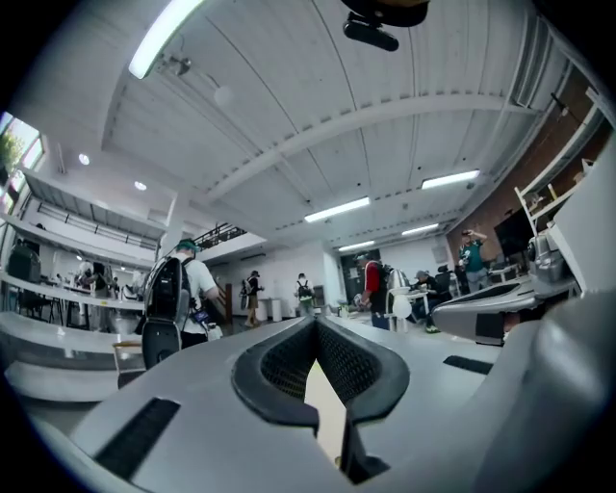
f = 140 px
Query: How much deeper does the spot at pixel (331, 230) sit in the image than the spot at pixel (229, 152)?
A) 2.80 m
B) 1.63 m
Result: A) 2.80 m
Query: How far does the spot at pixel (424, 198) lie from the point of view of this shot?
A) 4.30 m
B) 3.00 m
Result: B) 3.00 m
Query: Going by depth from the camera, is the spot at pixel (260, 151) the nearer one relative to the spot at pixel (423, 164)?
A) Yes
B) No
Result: A) Yes
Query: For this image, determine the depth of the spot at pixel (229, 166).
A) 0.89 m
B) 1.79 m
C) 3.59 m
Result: B) 1.79 m
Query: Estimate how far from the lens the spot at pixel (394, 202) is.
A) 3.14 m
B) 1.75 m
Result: A) 3.14 m
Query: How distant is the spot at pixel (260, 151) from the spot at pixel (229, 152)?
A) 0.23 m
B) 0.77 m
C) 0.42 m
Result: C) 0.42 m
